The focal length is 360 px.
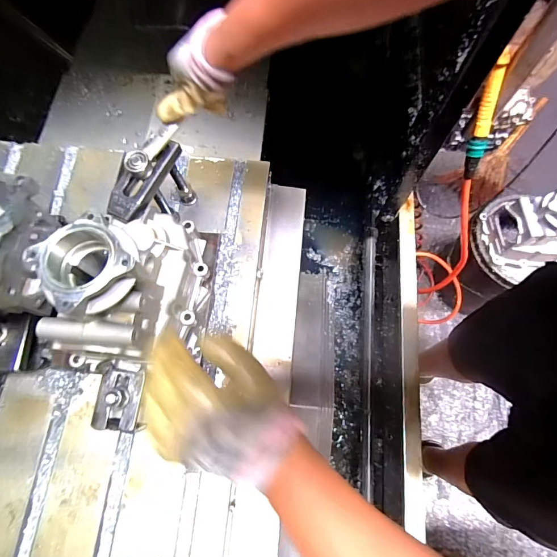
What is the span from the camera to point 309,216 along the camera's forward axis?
1.148 m

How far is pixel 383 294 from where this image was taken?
947 millimetres

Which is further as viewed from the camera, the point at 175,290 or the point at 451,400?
the point at 451,400

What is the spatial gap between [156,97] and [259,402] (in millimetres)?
733

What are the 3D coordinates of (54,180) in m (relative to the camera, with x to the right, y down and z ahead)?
(-0.414, -0.181, 0.674)

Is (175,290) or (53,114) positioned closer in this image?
(175,290)

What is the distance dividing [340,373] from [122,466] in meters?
0.602

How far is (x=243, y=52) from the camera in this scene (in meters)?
0.397

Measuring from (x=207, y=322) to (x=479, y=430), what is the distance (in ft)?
3.544

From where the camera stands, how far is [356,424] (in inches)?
36.95

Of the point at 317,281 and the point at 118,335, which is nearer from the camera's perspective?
the point at 118,335

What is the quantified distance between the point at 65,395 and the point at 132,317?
243 mm

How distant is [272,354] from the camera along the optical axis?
2.150 feet

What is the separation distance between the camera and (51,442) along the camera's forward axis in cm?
54.0

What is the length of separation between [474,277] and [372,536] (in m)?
1.114

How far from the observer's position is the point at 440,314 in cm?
132.5

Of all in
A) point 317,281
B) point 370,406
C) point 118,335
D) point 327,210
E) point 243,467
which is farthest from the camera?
point 327,210

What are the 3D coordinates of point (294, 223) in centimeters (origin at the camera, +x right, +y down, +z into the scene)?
(3.3, -11.4, 76.2)

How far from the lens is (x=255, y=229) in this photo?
652mm

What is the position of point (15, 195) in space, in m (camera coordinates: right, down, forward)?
(-0.290, -0.091, 0.402)

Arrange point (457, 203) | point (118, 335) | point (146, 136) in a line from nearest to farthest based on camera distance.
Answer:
1. point (118, 335)
2. point (146, 136)
3. point (457, 203)

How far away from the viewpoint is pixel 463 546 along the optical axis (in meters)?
1.080

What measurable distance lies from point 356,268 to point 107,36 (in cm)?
86.2
